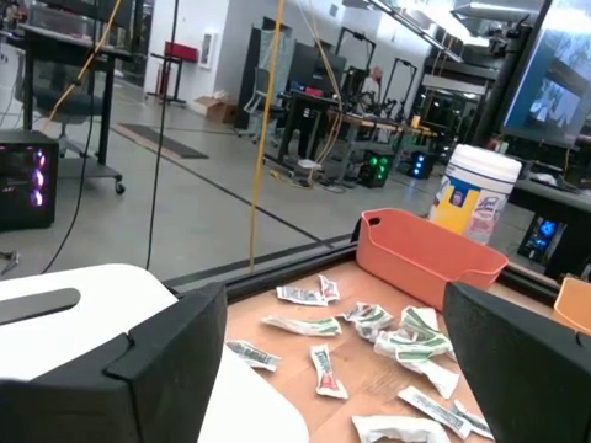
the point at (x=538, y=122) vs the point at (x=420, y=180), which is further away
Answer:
point at (x=420, y=180)
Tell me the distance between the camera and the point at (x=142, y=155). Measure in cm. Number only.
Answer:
361
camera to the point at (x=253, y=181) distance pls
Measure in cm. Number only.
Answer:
372
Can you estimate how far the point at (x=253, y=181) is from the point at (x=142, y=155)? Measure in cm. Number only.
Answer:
102
